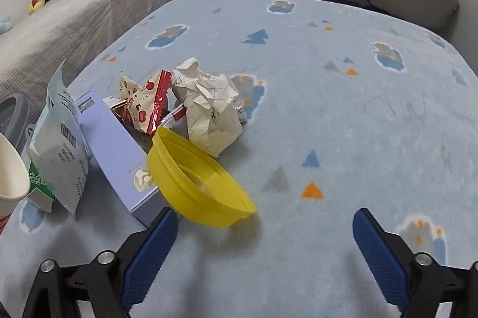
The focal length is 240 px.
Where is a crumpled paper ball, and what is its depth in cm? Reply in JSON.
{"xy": [209, 110], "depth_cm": 14.9}
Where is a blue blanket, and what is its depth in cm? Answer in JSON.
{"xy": [381, 127], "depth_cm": 21.4}
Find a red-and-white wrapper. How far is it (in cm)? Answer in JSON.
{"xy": [146, 104], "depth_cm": 14.4}
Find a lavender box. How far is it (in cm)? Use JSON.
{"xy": [121, 154], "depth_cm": 13.4}
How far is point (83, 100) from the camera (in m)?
0.170
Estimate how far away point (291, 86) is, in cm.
24.6
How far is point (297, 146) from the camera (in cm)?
19.7
